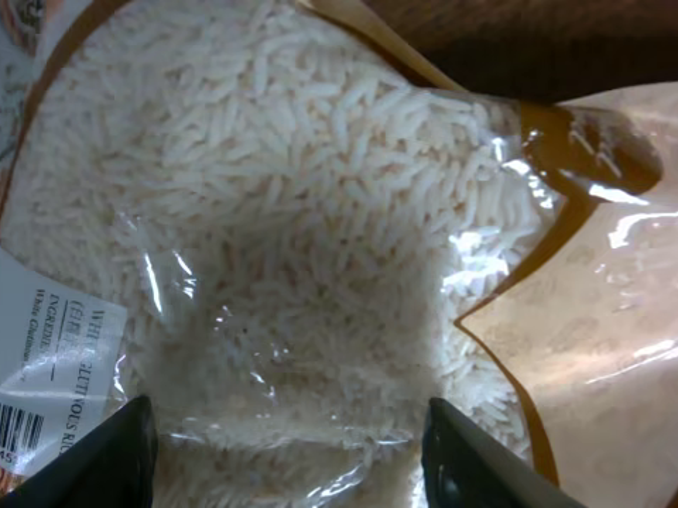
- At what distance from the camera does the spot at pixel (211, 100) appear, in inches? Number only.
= 3
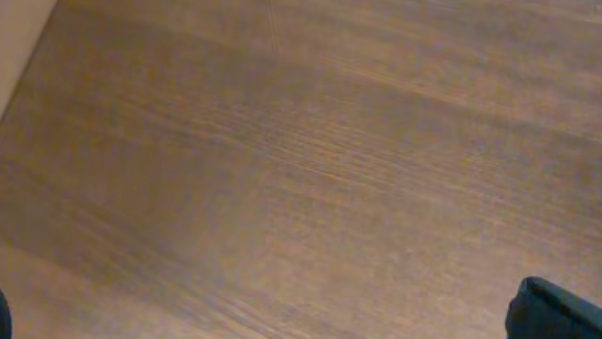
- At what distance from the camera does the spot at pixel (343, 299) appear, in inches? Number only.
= 18
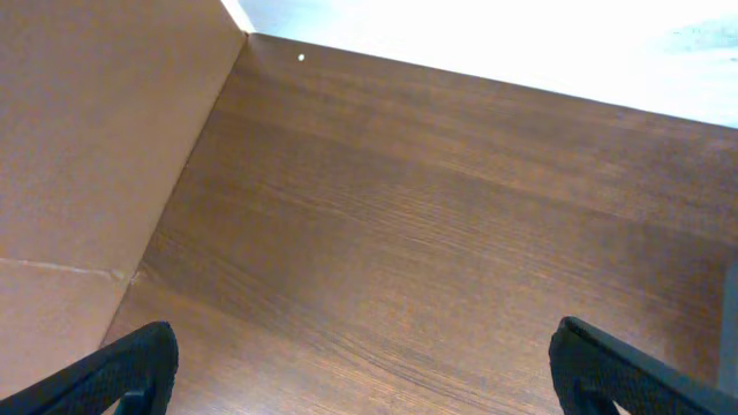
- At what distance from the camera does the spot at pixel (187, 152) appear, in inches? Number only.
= 23
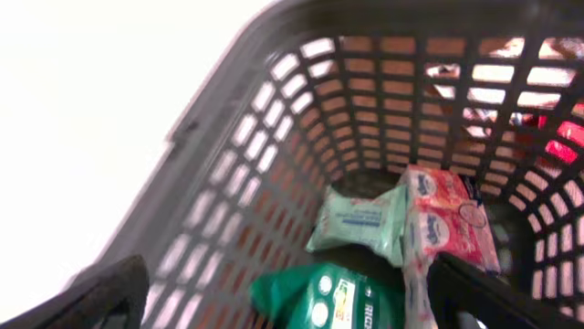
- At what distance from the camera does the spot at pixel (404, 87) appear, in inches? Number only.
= 11
